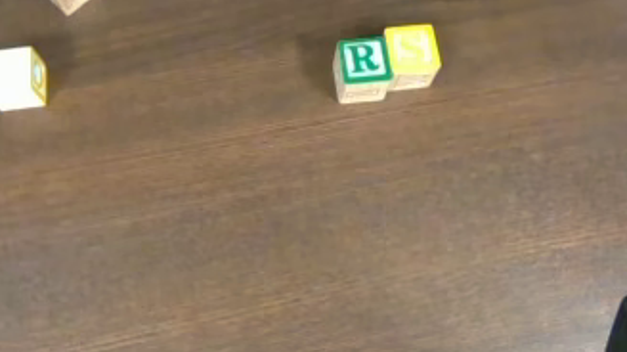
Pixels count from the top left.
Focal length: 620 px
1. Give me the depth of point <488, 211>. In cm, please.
39.0 cm
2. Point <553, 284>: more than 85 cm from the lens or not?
Nope
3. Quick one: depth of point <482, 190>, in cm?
39.4 cm
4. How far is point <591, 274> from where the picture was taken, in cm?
38.4 cm
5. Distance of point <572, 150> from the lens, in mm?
404 mm
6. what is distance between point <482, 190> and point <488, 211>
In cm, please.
1.3 cm
